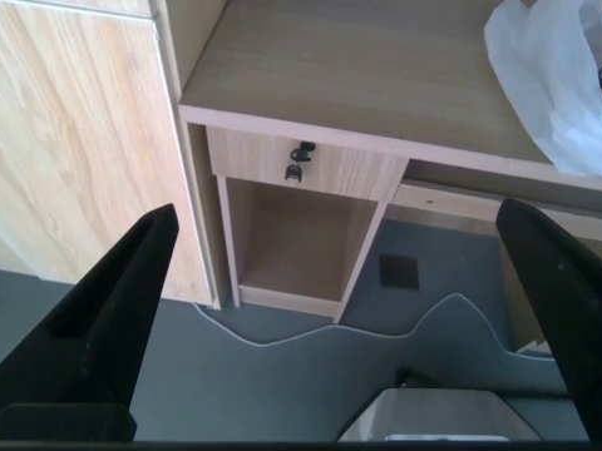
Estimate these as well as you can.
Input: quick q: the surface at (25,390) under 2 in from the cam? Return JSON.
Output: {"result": false}
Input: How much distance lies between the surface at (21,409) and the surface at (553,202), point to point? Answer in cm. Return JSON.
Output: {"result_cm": 74.3}
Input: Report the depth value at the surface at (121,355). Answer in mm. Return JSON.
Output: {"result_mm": 91}
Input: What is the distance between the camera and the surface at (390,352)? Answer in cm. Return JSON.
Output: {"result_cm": 111.5}
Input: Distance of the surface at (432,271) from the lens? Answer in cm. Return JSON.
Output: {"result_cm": 126.3}
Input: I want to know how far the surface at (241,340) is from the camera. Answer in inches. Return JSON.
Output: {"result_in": 43.2}
